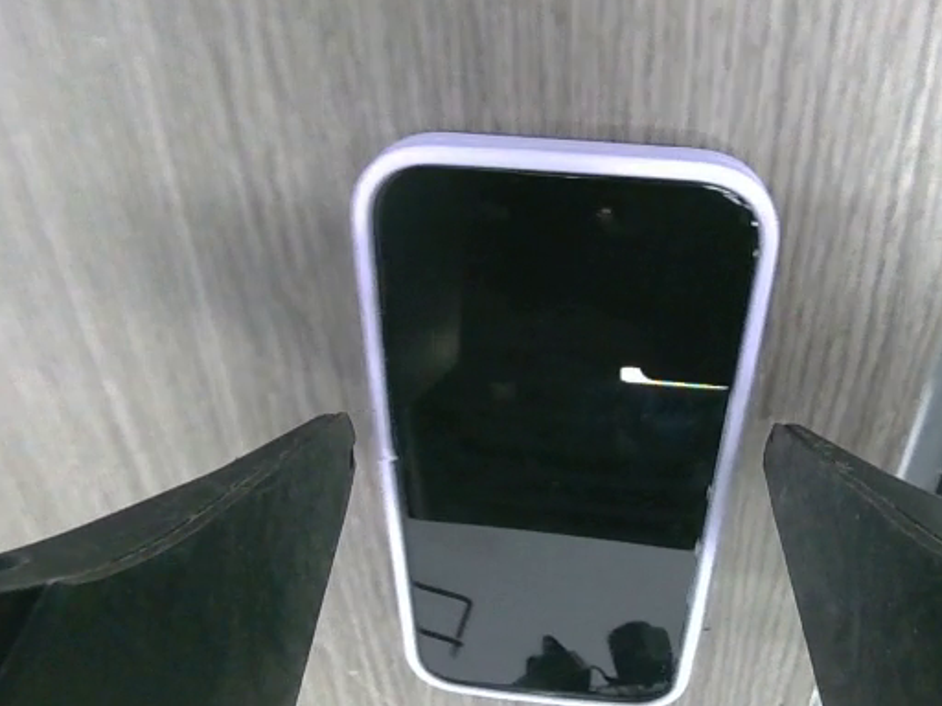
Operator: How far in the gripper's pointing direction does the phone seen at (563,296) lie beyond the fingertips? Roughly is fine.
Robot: 13 millimetres
